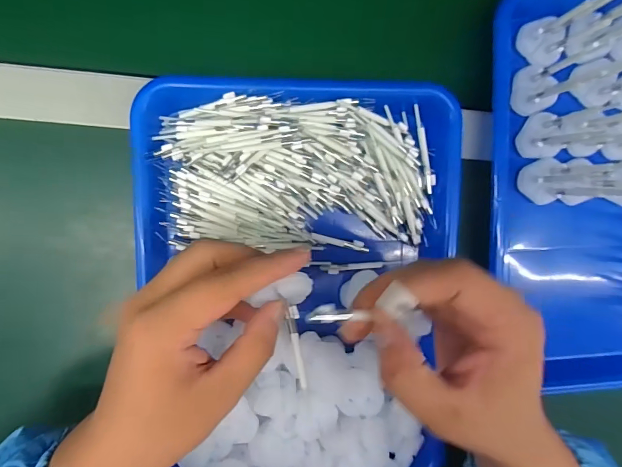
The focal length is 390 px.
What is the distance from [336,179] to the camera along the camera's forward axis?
30.5cm

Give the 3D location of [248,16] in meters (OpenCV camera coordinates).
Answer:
(-0.129, -0.432, 0.774)

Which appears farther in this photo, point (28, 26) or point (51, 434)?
point (28, 26)

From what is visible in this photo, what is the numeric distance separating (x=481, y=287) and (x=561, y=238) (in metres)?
0.237

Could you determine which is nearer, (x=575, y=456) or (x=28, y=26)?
(x=575, y=456)

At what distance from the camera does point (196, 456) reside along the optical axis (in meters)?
0.282

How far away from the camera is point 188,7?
2.396 ft

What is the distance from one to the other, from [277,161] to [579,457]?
0.279 meters

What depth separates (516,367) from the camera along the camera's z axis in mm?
208

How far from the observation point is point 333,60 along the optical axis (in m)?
0.844

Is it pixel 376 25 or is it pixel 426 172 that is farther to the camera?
pixel 376 25

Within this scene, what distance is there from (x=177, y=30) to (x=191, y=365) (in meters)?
0.740

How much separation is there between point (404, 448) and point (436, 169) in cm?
23.4

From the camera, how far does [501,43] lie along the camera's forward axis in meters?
0.316

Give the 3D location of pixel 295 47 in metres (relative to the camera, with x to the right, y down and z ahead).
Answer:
(-0.037, -0.391, 0.828)

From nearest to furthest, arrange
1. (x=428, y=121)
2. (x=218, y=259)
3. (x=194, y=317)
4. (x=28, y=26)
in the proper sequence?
(x=194, y=317), (x=218, y=259), (x=428, y=121), (x=28, y=26)

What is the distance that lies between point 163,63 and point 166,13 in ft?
0.287

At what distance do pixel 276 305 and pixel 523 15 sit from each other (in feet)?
0.988

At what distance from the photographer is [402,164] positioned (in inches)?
12.37

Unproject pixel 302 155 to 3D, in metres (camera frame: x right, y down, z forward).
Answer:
(-0.008, -0.058, 0.291)

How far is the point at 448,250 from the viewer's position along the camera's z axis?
1.060ft

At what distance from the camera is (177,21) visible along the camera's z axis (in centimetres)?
72.6

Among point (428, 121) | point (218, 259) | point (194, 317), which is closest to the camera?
point (194, 317)
